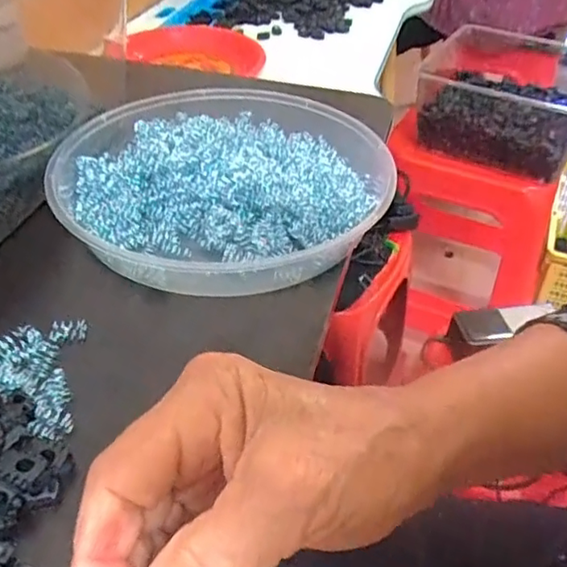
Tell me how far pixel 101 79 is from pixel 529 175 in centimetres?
72.9

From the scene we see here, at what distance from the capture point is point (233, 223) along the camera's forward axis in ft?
1.313

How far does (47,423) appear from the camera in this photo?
288mm

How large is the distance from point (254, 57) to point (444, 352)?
536 millimetres

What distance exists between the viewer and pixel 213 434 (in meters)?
0.173

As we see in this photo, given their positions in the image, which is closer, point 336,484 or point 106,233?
point 336,484

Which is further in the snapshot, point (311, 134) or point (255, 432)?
point (311, 134)

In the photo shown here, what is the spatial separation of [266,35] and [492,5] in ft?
2.815

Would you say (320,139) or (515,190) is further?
(515,190)

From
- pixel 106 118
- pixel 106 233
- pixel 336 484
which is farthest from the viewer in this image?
pixel 106 118

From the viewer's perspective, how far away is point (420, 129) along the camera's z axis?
3.454 ft

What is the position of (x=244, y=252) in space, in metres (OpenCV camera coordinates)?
(-0.026, -0.020, 0.387)

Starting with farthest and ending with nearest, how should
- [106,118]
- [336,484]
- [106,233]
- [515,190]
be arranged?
[515,190]
[106,118]
[106,233]
[336,484]

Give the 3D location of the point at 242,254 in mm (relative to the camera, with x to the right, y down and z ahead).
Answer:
(-27, -19, 385)

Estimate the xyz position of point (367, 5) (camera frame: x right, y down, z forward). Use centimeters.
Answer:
(16.5, -54.5, 115.8)

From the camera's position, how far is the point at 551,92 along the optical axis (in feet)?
3.637

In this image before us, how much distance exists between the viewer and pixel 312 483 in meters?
0.160

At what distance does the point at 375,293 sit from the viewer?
34.61 inches

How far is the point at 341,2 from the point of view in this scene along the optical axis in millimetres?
1146

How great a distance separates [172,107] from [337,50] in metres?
0.650

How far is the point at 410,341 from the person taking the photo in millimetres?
1299

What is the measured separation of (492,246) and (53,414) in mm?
1330

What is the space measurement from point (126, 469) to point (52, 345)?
18.1cm
